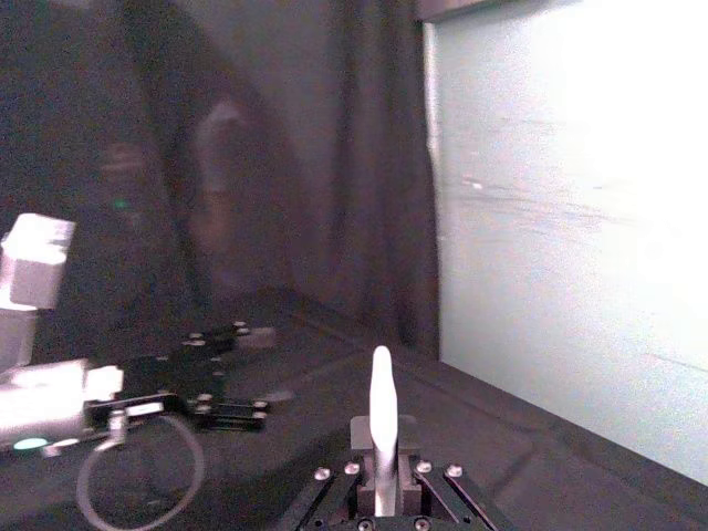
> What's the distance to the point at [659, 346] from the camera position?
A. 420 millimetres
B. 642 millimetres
B. 642 millimetres
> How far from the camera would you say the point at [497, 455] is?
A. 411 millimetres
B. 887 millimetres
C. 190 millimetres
A. 411 millimetres
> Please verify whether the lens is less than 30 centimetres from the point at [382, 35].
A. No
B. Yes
A. No
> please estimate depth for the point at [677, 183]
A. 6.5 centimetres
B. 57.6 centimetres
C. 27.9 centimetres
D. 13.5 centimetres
B. 57.6 centimetres
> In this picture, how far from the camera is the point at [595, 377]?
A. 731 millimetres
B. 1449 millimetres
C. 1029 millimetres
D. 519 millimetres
A. 731 millimetres
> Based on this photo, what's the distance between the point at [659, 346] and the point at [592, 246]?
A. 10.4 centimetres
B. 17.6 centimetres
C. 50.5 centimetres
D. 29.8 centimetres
B. 17.6 centimetres
